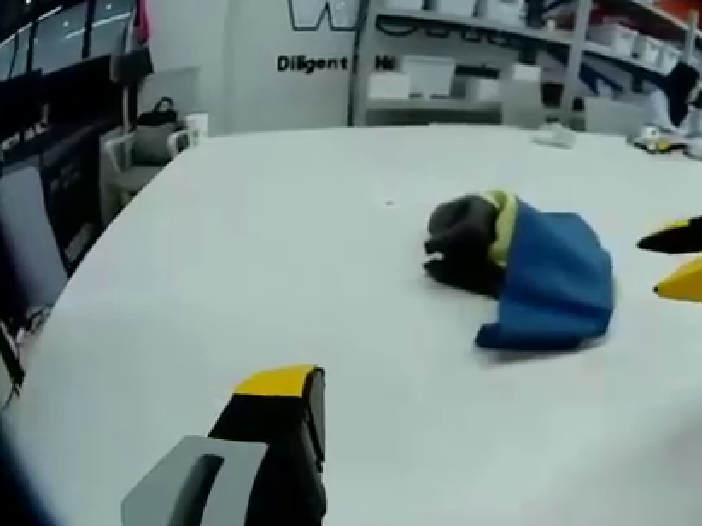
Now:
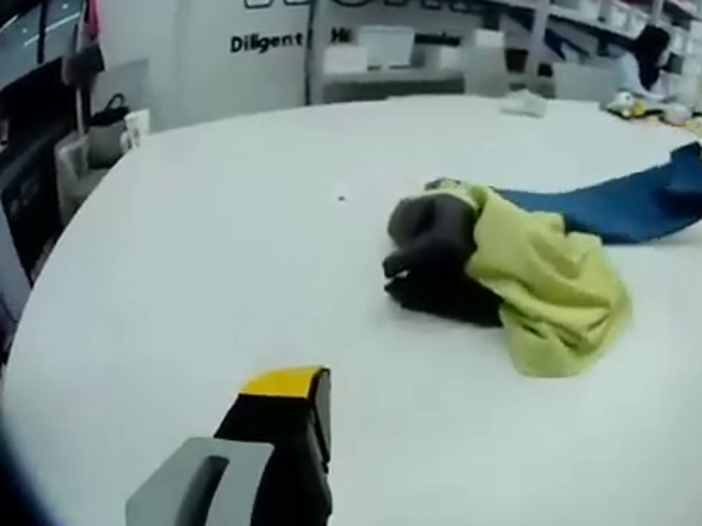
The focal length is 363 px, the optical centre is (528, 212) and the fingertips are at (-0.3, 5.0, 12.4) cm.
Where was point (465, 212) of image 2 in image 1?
[489, 210]
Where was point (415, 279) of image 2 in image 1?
[449, 262]
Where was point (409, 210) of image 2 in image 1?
[444, 211]
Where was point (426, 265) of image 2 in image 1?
[459, 246]
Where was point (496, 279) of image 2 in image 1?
[512, 262]
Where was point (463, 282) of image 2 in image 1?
[488, 266]
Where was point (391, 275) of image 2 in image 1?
[430, 254]
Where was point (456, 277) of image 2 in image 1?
[481, 262]
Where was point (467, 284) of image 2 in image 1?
[490, 267]
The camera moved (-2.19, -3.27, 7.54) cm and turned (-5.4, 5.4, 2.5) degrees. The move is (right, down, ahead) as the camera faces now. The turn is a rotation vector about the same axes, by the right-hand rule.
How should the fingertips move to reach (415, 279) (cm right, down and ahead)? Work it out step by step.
Same point in image 1: (449, 262)
Lens distortion: small
Without the rotation = (449, 262) rotated by (5.4, -5.4, -2.5) degrees = (415, 232)
Parallax in y = 232 - 279 = -47 px
Pixels from centre = 232 - 212 = 20 px
Depth = (focal length * move down - pixels from centre * move ahead) / parallax = (363 * (-3.27) - 20 * 7.54) / (-47) = (-1187.01 - 150.8) / (-47) = -1337.81 / (-47) = 28.5 cm
Right of the camera: about -9.2 cm
Down from the camera: about 5.5 cm
Offset = (right, down, depth) - fingertips = (-9.2, 5.5, 28.5) - (-0.3, 5.0, 12.4) = (-8.9, 0.5, 16.1) cm
Is that point where the fingertips would close? no
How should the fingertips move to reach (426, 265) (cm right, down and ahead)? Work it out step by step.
Same point in image 1: (459, 246)
Lens distortion: small
Without the rotation = (459, 246) rotated by (5.4, -5.4, -2.5) degrees = (424, 216)
Parallax in y = 216 - 265 = -49 px
Pixels from centre = 216 - 212 = 4 px
Depth = (focal length * move down - pixels from centre * move ahead) / parallax = (363 * (-3.27) - 4 * 7.54) / (-49) = (-1187.01 - 30.16) / (-49) = -1217.17 / (-49) = 24.8 cm
Right of the camera: about -7.2 cm
Down from the camera: about 3.8 cm
Offset = (right, down, depth) - fingertips = (-7.2, 3.8, 24.8) - (-0.3, 5.0, 12.4) = (-6.9, -1.2, 12.4) cm
Is that point where the fingertips would close? no
